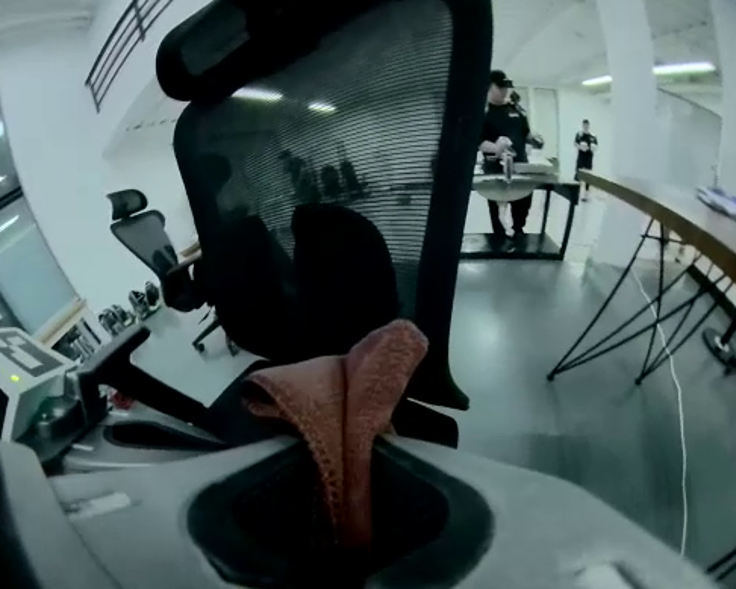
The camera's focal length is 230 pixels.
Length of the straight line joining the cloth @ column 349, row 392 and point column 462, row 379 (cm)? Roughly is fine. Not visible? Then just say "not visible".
Just about 92 centimeters.
